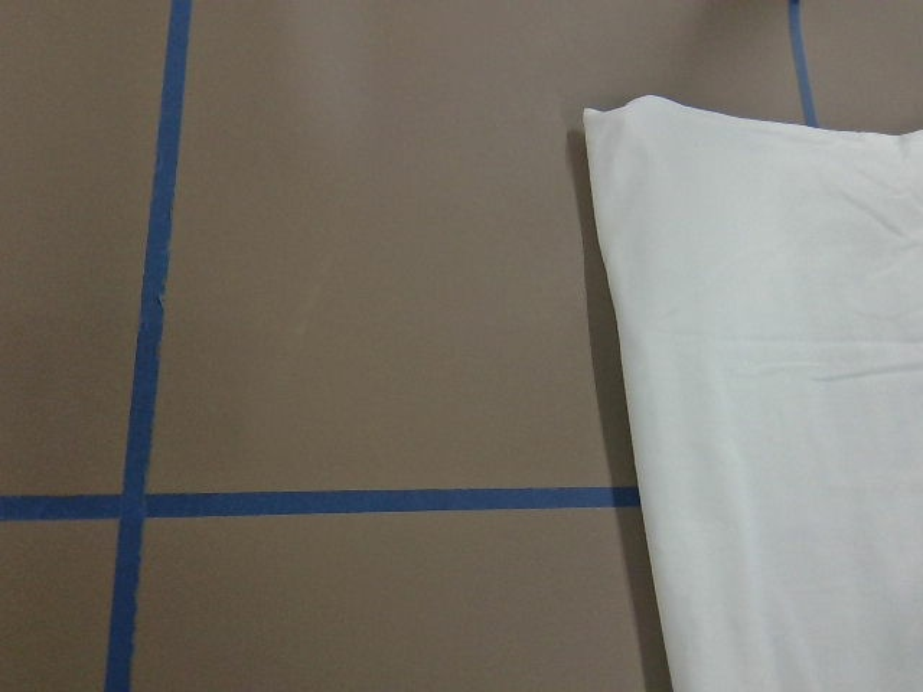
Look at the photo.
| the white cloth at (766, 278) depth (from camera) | 403 millimeters |
